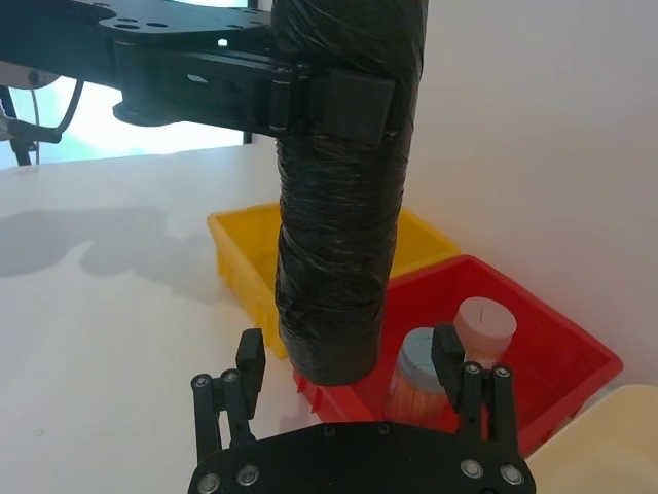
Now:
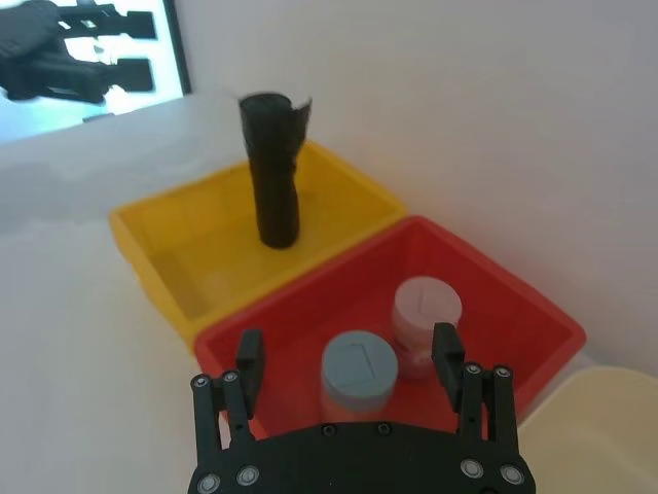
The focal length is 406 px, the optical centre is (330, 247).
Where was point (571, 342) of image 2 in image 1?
[607, 367]
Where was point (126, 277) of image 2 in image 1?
[213, 272]
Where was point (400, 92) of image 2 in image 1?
[458, 155]
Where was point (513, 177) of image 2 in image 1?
[553, 233]
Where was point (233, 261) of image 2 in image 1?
hidden
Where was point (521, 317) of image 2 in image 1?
[561, 346]
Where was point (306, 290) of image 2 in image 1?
hidden
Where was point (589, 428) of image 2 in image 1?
[623, 451]
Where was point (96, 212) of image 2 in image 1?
[184, 218]
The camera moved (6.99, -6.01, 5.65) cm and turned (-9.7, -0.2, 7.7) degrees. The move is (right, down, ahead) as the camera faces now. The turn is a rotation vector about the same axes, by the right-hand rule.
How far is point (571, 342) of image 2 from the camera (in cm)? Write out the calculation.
Same point in image 1: (607, 367)
Lens distortion: small
Without the rotation = (607, 367) rotated by (9.7, 0.2, -7.7) degrees = (610, 259)
Disparity in y = 259 - 342 = -83 px
Pixels from centre = 259 - 247 = 12 px
Depth = (focal length · move down - pixels from centre · move ahead) / disparity = (406 · (-6.01) - 12 · 5.65) / (-83) = (-2440.06 - 67.8) / (-83) = -2507.86 / (-83) = 30.2 cm
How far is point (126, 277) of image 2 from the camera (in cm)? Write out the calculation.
Same point in image 1: (213, 272)
Lens distortion: small
Without the rotation = (213, 272) rotated by (9.7, 0.2, -7.7) degrees = (214, 219)
Disparity in x = 214 - 126 = 88 px
Pixels from centre = 214 - 330 = -116 px
Depth = (focal length · move right - pixels from centre · move ahead) / disparity = (406 · 6.99 - (-116) · 5.65) / 88 = (2837.94 - (-655.4)) / 88 = 3493.34 / 88 = 39.7 cm
